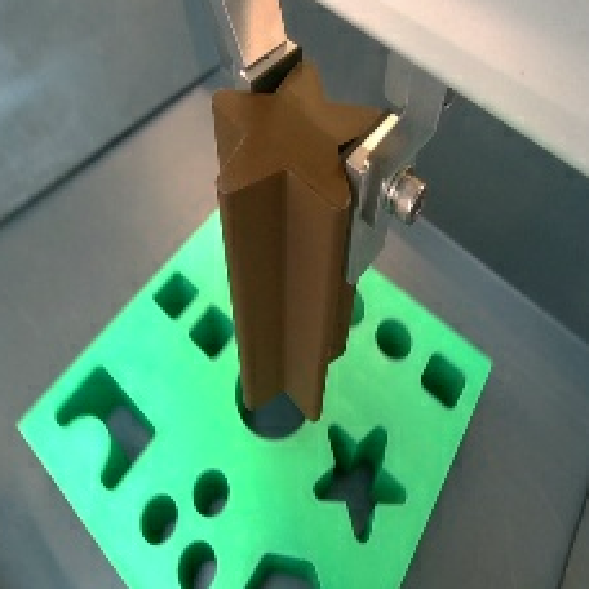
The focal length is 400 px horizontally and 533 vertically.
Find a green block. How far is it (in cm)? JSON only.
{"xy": [179, 489], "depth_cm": 24.3}
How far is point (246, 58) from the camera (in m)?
0.134
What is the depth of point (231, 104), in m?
0.135
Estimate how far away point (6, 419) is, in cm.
31.0
